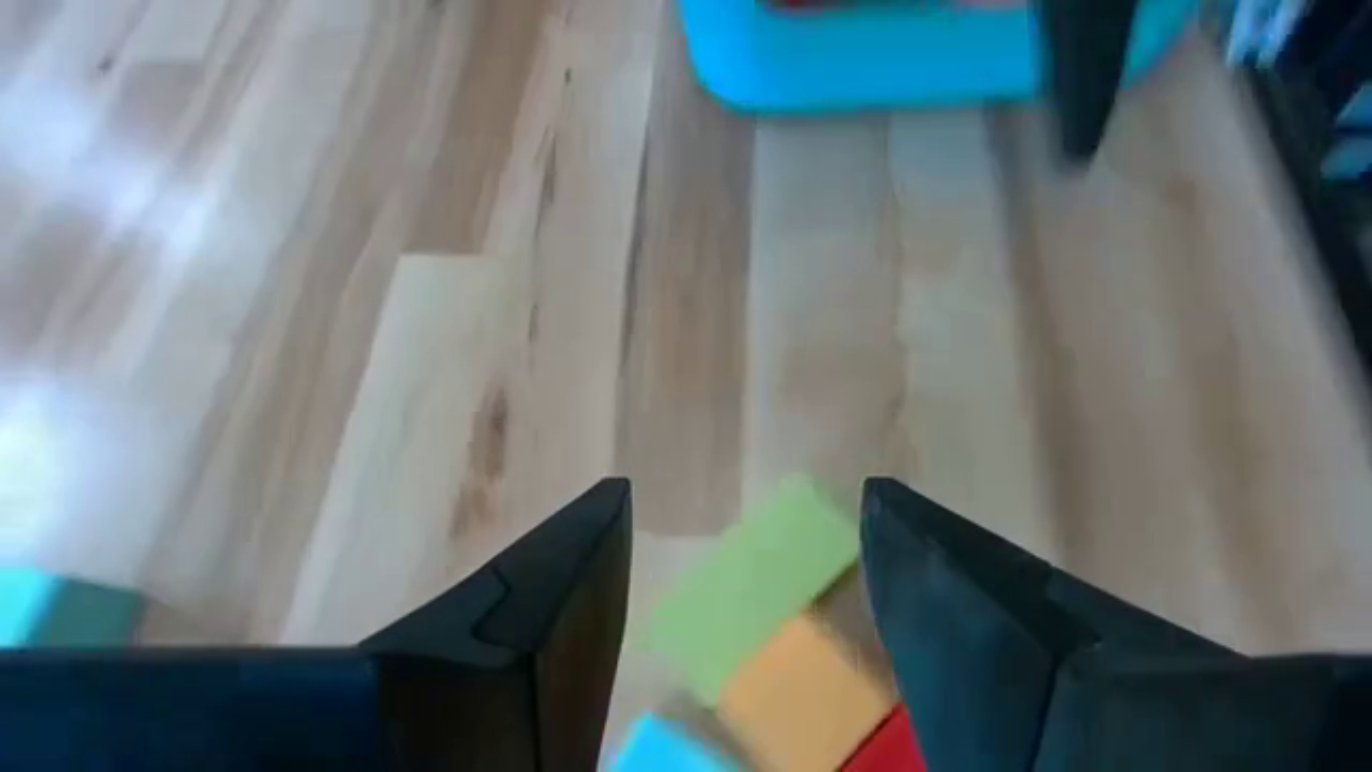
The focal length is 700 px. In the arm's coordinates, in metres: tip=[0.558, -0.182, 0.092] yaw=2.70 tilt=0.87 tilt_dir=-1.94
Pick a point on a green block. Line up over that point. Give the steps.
Green block: at (783, 554)
Spot straight below the gripper: (757, 617)
Error right in the picture ≈ 0.008 m
Error up in the picture ≈ 0.017 m
Picture right, in the arm's axes = (cos(yaw), sin(yaw)) = (cos(2.70), sin(2.70)) = (-0.904, 0.427)
Picture up, in the arm's axes = (-sin(yaw), cos(yaw)) = (-0.427, -0.904)
Move = error right × picture right + error up × picture up = 0.008 × (-0.904, 0.427) + 0.017 × (-0.427, -0.904) = (-0.014, -0.012) m
Target = tip + move = (0.558, -0.182) + (-0.014, -0.012) = (0.544, -0.194) m
Distance to move = √((-0.014)² + (-0.012)²) = 0.018 m
Lined up to begin with (within 0.02 m)? 0.018 < 0.02, so yes
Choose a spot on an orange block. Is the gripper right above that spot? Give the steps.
Orange block: at (802, 708)
Spot straight below the gripper: (757, 617)
Error right in the picture ≈ 0.010 m
Error up in the picture ≈ -0.023 m
Picture right, in the arm's axes = (cos(yaw), sin(yaw)) = (cos(2.70), sin(2.70)) = (-0.904, 0.427)
Picture up, in the arm's axes = (-sin(yaw), cos(yaw)) = (-0.427, -0.904)
Move = error right × picture right + error up × picture up = 0.010 × (-0.904, 0.427) + (-0.023) × (-0.427, -0.904) = (0.001, 0.025) m
Target = tip + move = (0.558, -0.182) + (0.001, 0.025) = (0.559, -0.157) m
Distance to move = √(0.001² + 0.025²) = 0.025 m
Lined up (within 0.02 m)? 0.025 ≥ 0.02, so no
